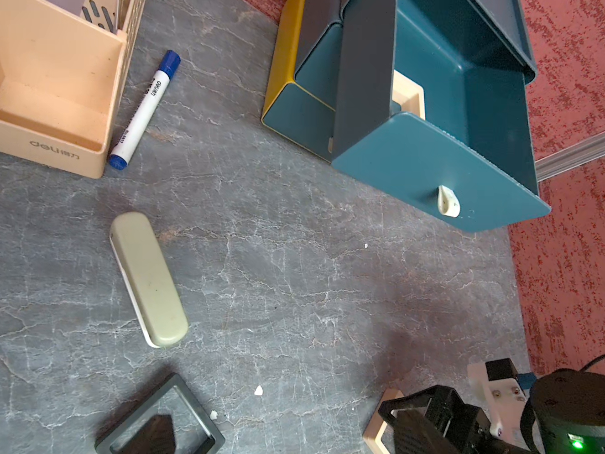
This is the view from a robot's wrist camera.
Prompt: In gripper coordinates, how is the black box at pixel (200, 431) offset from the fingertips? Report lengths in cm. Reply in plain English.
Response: 7.4 cm left, 16.6 cm down and 11.3 cm forward from the fingertips.

